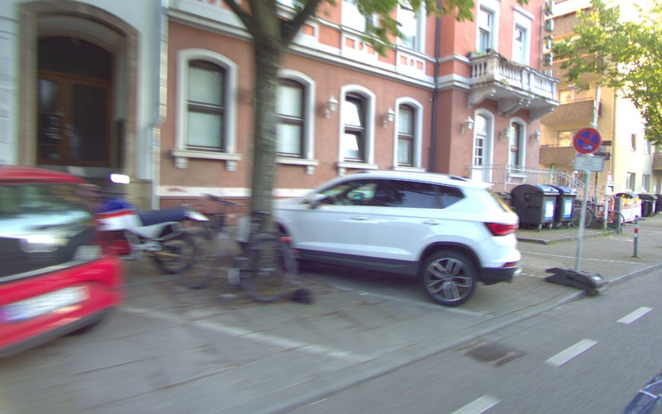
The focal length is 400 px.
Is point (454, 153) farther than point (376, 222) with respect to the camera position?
Yes

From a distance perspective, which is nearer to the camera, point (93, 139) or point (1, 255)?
point (1, 255)

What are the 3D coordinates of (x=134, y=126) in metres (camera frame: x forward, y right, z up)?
(8.16, -4.05, 1.59)

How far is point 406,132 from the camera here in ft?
44.0

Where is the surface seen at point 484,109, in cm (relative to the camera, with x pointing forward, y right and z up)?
(1452, 565, 346)

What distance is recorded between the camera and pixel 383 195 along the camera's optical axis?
5361mm

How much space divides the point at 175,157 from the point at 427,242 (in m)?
6.05

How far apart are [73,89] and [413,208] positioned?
8.14 metres

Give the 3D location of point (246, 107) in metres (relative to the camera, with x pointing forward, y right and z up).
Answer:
(9.65, -2.06, 2.35)

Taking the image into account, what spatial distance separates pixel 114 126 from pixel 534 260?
9583 millimetres

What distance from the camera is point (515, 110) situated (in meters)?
15.4

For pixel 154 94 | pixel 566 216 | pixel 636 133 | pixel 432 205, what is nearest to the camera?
pixel 432 205

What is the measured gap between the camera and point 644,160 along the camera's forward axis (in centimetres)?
2823

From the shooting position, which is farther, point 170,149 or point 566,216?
point 566,216

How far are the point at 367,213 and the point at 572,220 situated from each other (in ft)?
37.5

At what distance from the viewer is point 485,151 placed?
1514cm

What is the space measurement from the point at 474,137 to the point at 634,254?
630 centimetres

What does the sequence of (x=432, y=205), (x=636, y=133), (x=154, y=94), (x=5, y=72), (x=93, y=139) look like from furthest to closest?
(x=636, y=133) > (x=93, y=139) > (x=154, y=94) > (x=5, y=72) > (x=432, y=205)

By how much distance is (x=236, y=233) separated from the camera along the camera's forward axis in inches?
192

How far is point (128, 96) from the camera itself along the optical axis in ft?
26.5

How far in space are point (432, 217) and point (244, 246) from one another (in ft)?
7.85

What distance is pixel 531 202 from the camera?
41.0 feet

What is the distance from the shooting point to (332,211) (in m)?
5.62
